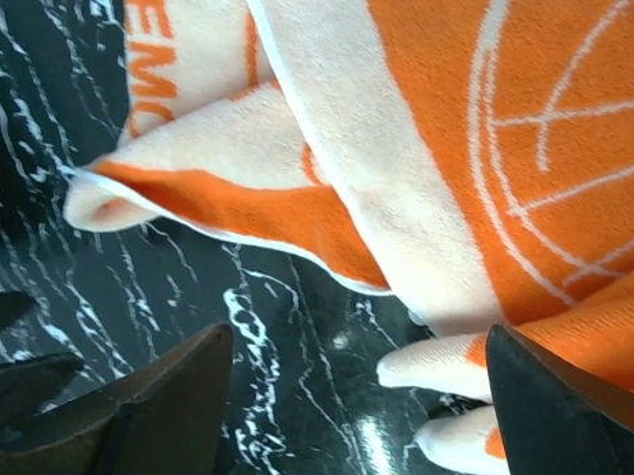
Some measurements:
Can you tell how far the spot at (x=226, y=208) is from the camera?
0.301 m.
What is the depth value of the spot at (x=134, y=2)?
0.284 m.
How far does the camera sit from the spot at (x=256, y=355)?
0.368 m.
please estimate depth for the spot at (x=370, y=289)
0.284 m.
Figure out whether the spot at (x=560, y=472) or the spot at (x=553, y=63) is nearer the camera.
The spot at (x=560, y=472).
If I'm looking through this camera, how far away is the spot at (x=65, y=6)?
0.330 m.
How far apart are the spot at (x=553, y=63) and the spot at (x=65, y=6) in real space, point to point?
0.278 m.
